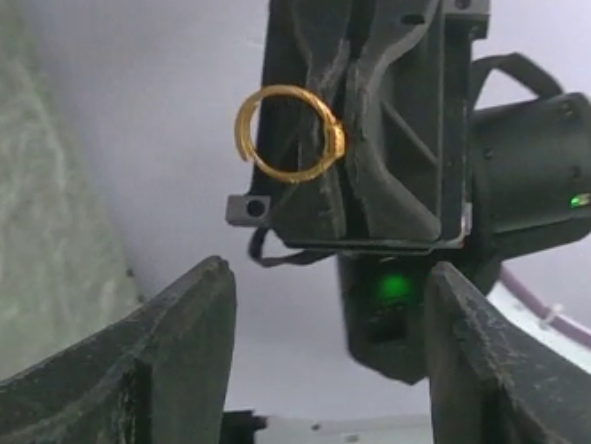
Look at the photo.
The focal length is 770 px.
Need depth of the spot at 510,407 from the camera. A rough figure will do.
8 cm from the camera.
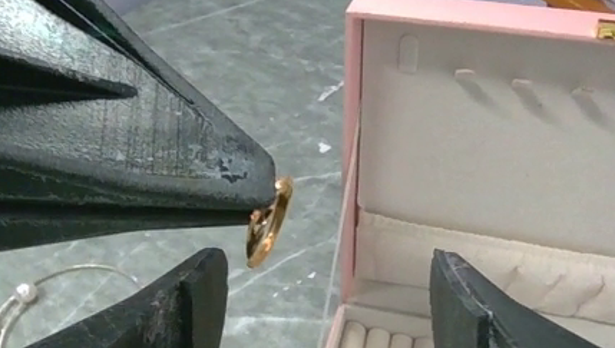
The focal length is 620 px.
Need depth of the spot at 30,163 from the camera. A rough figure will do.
11 cm from the camera.
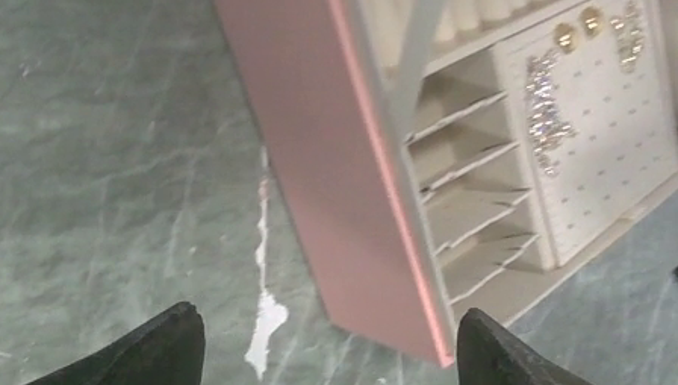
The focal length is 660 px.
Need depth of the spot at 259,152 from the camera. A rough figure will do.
28 cm from the camera.
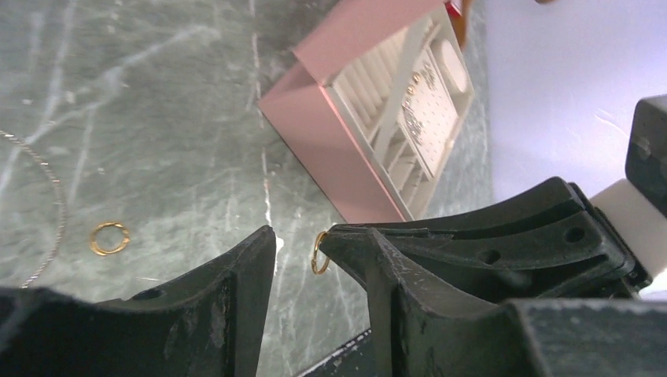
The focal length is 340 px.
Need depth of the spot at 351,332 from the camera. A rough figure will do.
38 cm from the camera.
